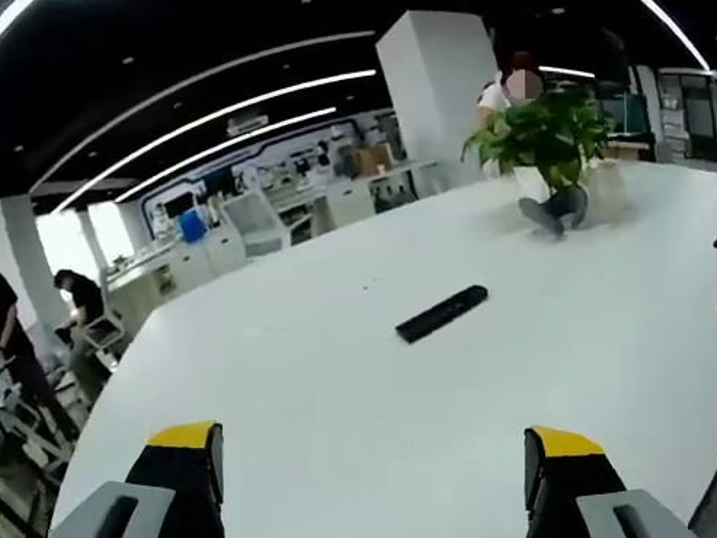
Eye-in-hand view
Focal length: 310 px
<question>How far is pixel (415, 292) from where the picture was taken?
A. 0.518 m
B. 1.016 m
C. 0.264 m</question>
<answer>A.</answer>
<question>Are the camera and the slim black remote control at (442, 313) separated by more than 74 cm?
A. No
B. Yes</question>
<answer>A.</answer>
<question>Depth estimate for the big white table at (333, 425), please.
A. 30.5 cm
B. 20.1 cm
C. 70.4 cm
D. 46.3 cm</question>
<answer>A.</answer>
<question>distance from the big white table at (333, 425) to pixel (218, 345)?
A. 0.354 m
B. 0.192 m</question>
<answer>A.</answer>
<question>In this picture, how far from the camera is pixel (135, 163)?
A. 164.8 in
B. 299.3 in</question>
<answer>A.</answer>
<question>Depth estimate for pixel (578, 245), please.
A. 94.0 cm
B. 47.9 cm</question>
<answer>B.</answer>
